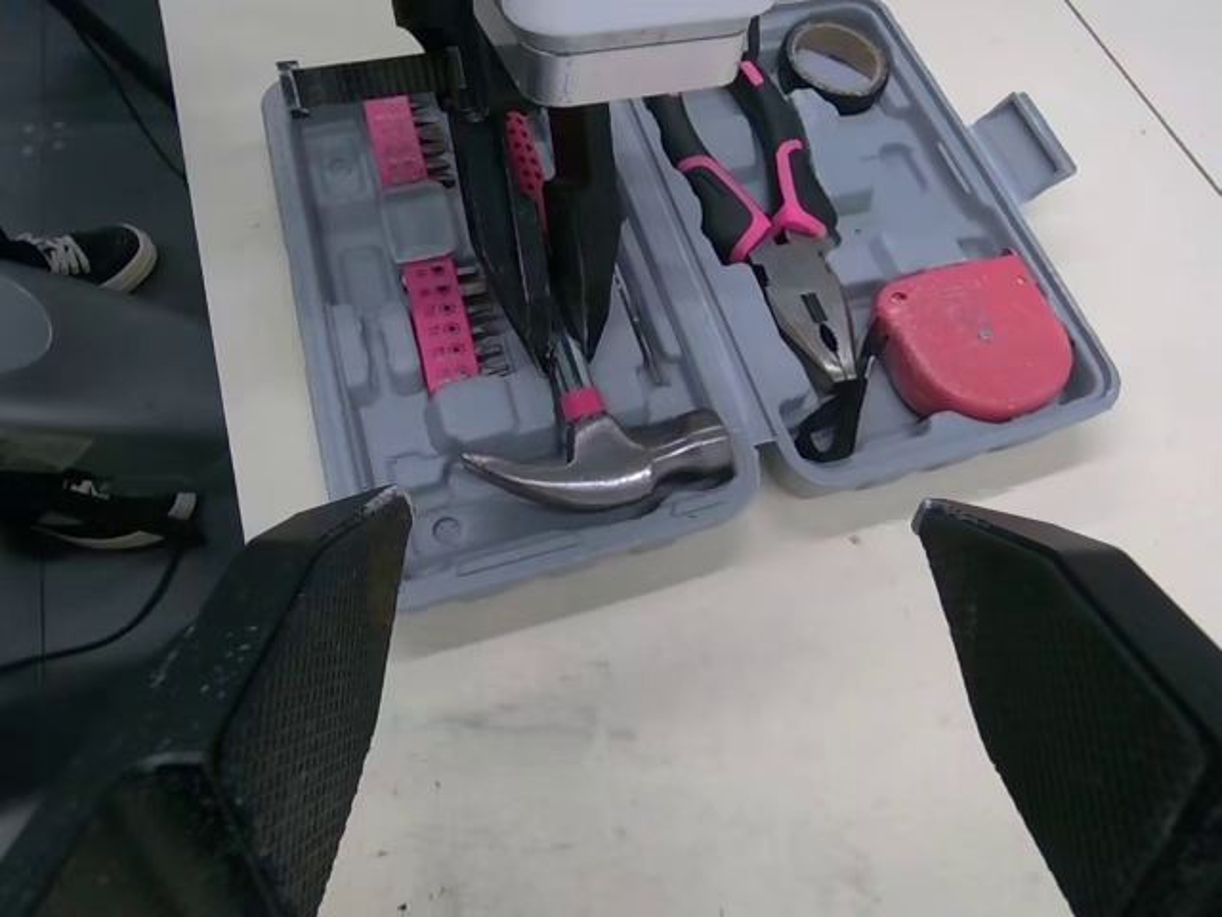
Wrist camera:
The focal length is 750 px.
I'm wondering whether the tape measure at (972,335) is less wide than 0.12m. Yes
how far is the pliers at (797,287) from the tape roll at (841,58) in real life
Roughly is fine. 12cm
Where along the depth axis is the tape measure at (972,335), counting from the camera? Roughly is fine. 24cm
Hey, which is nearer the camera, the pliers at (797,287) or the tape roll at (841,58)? The pliers
